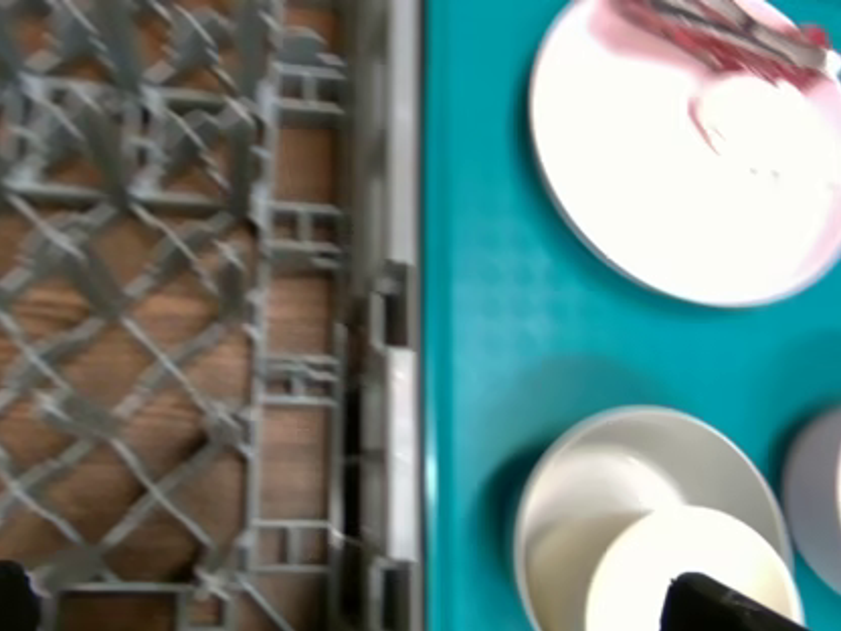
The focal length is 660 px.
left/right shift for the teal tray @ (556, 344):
right: 4 inches
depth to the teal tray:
13 inches
